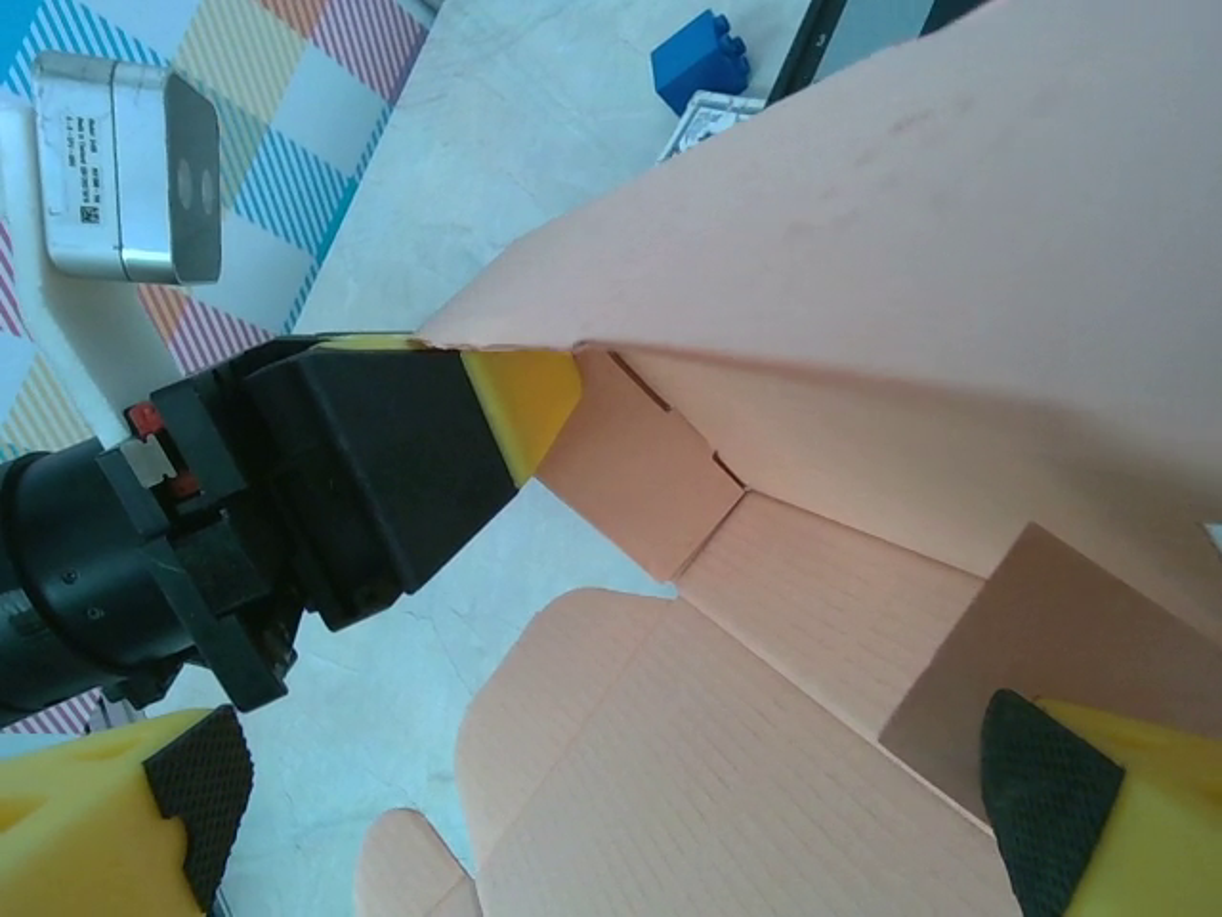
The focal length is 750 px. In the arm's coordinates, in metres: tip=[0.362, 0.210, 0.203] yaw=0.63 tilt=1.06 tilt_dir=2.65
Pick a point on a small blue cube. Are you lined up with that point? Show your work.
Small blue cube: pixel (701, 56)
Going straight down, the gripper lands at: (849, 768)
Error right in the image ~ -0.057 m
Error up in the image ~ 0.341 m
Image right, in the arm's axes = (cos(yaw), sin(yaw)) = (cos(0.63), sin(0.63)) = (0.808, 0.589)
Image up, in the arm's axes = (-sin(yaw), cos(yaw)) = (-0.589, 0.808)
Move = error right * image right + error up * image up = -0.057 * (0.808, 0.589) + 0.341 * (-0.589, 0.808) = (-0.247, 0.242) m
Goal = tip + move = (0.362, 0.210) + (-0.247, 0.242) = (0.115, 0.452) m
Length of the move = sqrt((-0.247)**2 + 0.242**2) = 0.346 m
Lined up (within 0.02 m)? 0.346 >= 0.02, so no
